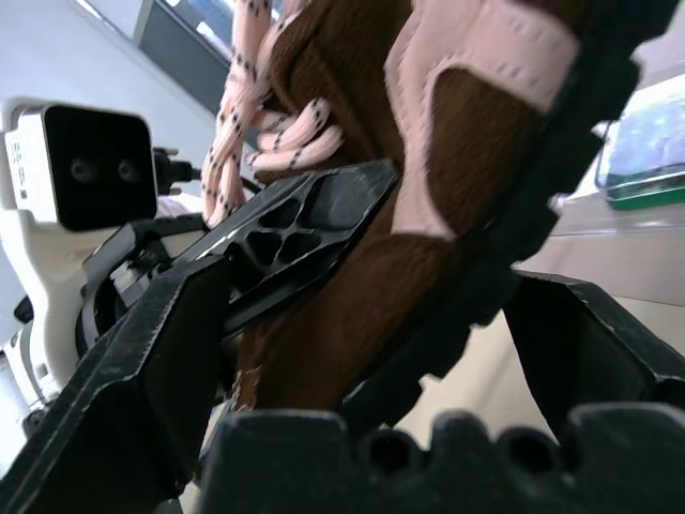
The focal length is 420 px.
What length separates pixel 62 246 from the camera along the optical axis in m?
0.134

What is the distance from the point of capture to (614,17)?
0.201 feet

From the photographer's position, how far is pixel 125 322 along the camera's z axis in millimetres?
66

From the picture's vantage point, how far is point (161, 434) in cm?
6.2

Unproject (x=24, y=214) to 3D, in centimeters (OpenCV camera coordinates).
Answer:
(-9.6, -1.3, 12.7)

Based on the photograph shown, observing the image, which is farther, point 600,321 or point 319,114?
point 319,114

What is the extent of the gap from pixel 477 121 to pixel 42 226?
13.1 cm

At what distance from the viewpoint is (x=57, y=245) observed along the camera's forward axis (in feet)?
0.436

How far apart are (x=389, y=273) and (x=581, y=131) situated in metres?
0.037

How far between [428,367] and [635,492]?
1.32 inches

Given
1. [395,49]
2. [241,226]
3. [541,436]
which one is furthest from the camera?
[241,226]

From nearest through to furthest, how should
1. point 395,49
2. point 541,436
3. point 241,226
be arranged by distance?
point 541,436, point 395,49, point 241,226

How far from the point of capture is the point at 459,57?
6.6cm

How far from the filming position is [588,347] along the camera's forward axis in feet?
0.229

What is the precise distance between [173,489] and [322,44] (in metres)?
0.087

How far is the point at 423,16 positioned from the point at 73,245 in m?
0.127

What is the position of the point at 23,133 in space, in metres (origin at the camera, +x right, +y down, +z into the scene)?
(-0.094, -0.037, 0.124)

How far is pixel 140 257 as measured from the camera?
0.120 m

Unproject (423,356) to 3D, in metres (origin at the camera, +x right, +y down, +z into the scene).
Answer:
(0.015, 0.017, 0.072)

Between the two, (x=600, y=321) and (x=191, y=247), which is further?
(x=191, y=247)

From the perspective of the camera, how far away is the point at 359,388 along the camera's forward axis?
0.075m

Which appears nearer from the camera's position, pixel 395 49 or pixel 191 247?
pixel 395 49

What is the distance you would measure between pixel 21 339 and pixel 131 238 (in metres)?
0.065
